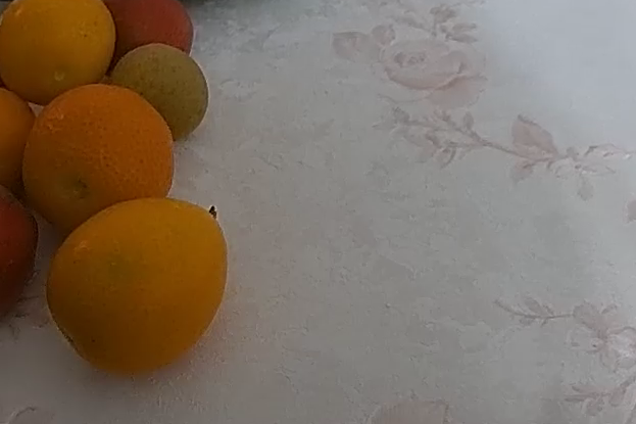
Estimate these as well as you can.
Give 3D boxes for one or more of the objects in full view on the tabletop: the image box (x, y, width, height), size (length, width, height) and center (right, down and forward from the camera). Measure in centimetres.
- orange fruit: [46, 198, 181, 175]; [3.5, 2.7, 2.6]; [-3.3, 1.7, 11.9] cm

